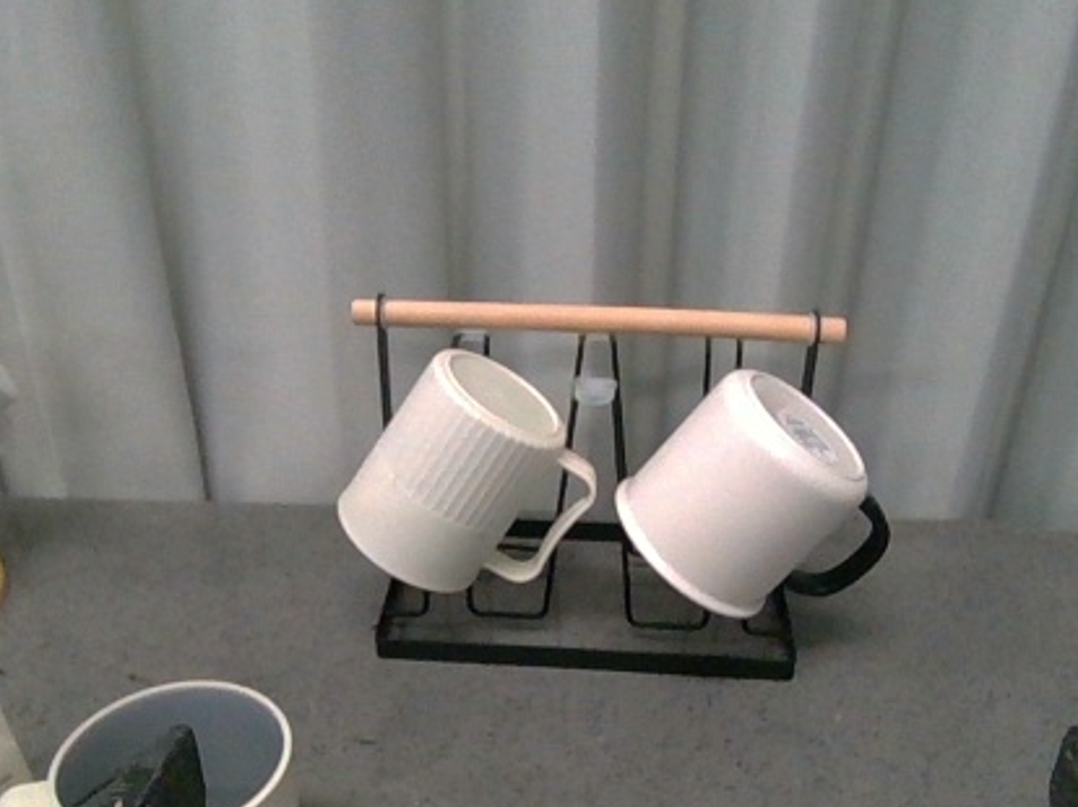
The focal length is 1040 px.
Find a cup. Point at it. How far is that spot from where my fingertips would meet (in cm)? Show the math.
Where the fingertips would meet: at (604, 755), depth: about 10.0 cm
Cup: at (472, 443), depth: about 47.8 cm
Forward = object depth - fingertip depth = 47.8 - 10.0 = 37.8 cm
Right of the fingertips: about -3.1 cm
Down from the fingertips: about -5.9 cm
Straight-line distance = sqrt(forward^2 + right^2 + down^2) = sqrt(37.8^2 + (-3.1)^2 + (-5.9)^2) = 38.4 cm
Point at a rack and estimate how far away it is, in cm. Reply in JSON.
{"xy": [600, 613], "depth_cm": 60.1}
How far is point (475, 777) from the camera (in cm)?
49.0
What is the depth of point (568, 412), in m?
0.551
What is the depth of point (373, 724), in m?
0.520
